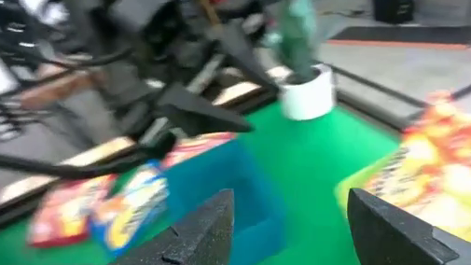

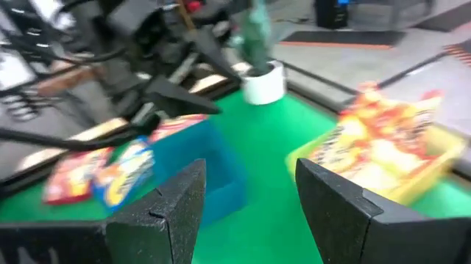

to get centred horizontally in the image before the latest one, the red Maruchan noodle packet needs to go left.
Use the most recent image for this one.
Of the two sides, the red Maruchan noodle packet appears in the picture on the right.
